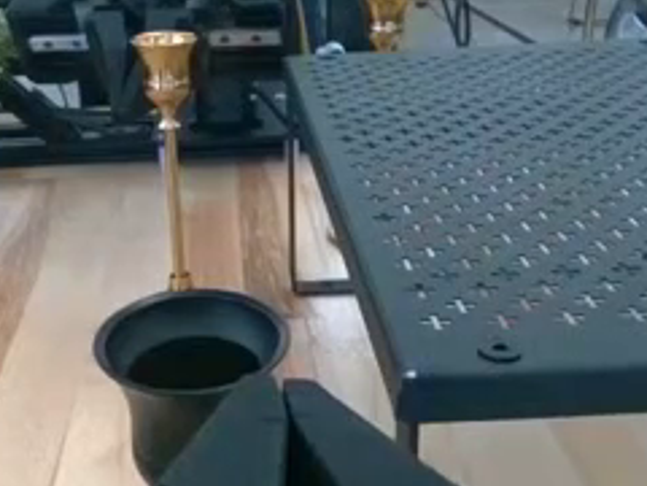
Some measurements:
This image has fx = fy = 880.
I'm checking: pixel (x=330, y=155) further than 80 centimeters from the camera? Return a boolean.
false

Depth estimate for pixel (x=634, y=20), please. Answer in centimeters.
365.8 centimeters

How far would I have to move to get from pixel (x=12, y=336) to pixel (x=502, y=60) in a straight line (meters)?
0.304 meters

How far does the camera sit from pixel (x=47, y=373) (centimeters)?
44.5 centimeters

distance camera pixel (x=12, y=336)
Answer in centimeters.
47.9 centimeters

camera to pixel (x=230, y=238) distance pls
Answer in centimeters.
60.5 centimeters

